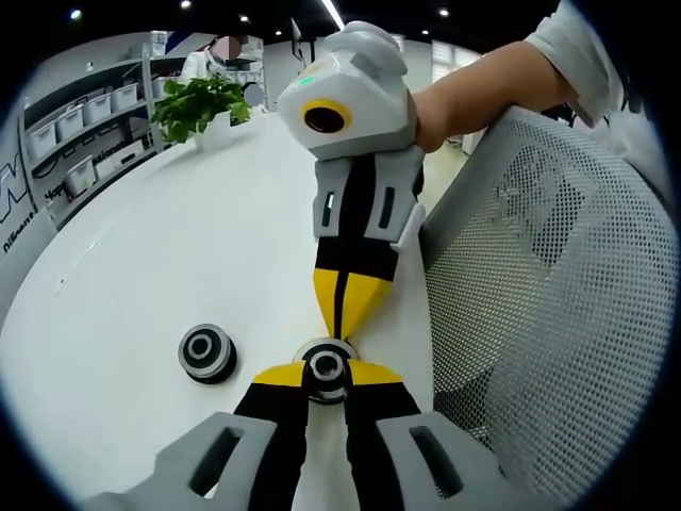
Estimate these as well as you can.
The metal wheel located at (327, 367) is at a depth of 123 mm.
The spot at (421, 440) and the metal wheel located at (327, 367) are 81 mm apart.
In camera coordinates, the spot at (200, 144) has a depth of 614 mm.
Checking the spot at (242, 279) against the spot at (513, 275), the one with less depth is the spot at (513, 275).
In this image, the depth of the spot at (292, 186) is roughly 342 mm.
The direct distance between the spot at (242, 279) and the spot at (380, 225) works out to 137 mm.
